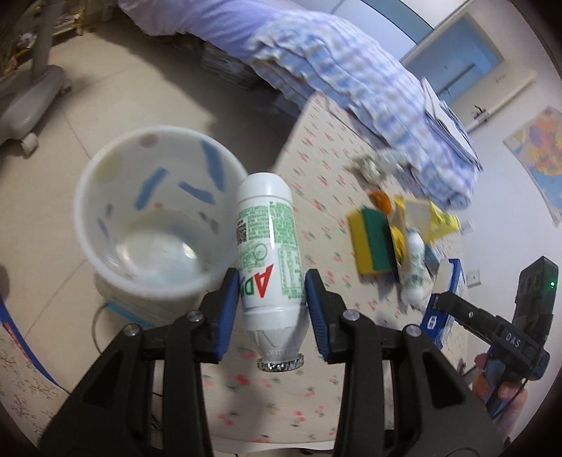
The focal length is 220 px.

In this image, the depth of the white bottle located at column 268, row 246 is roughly 4.3 inches.
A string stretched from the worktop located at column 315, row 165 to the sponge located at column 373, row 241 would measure 5.2 inches.
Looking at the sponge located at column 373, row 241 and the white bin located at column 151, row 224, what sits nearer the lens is the sponge.
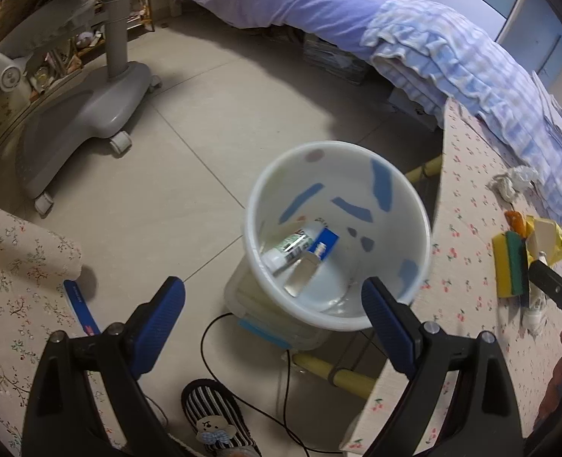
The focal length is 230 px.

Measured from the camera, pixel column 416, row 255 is 8.1 inches away.
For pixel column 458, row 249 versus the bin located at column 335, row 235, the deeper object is the bin located at column 335, row 235.
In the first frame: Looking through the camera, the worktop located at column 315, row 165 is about 11.6 inches away.
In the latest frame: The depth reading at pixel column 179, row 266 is 18.0 inches.
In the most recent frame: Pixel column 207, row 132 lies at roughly 23.1 inches from the camera.
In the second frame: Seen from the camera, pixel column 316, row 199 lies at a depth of 12.8 inches.
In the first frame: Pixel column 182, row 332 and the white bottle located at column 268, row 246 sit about 2.3 inches from each other.
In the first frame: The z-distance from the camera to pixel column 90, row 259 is 5.0 inches.
